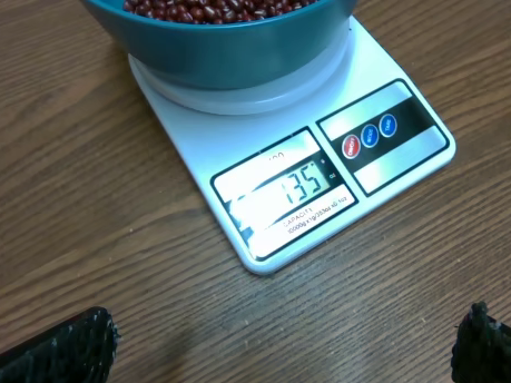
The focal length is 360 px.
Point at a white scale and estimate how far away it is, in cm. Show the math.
Position in the image: (306, 146)
Opposite edges: (190, 171), (386, 53)
Apparent span = sqrt((386 - 190)^2 + (171 - 53)^2) = 229 px
Physical span ≈ 14.9 cm
Distance from the camera = focal length * physical span / apparent span = 360 * 14.9 / 229 = 23.4 cm
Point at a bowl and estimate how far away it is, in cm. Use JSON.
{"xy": [235, 56], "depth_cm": 15.9}
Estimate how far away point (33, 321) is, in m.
0.193
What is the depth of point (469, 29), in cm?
28.3
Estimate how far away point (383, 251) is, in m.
0.214
